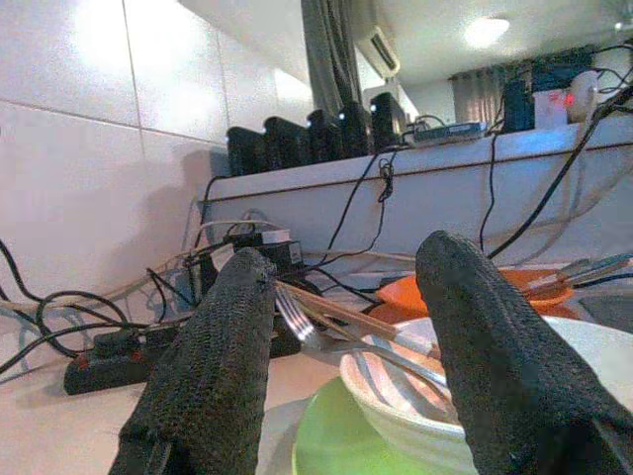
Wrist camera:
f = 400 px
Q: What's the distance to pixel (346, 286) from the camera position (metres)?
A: 0.676
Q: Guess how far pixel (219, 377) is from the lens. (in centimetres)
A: 6.3
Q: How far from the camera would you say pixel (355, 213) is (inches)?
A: 28.1
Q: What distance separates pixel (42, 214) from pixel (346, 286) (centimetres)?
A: 45.8
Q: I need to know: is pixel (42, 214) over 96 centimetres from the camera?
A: no
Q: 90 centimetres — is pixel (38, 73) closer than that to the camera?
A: yes
